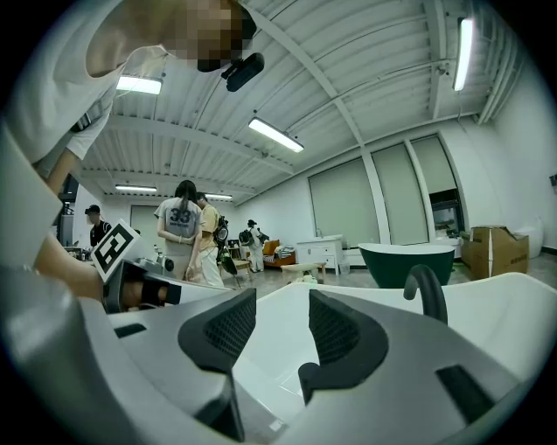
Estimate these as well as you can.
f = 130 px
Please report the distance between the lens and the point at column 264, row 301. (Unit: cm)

Maybe 70.1 centimeters.

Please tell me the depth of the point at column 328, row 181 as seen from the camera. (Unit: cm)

It's 331.1 centimeters away.

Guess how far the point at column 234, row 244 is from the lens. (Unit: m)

Close to 5.291 meters.

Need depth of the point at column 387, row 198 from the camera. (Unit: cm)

Estimated at 231.2 centimeters.

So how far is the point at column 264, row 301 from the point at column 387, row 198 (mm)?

Estimated: 3046 millimeters.

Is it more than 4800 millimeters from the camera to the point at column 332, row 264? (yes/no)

No.

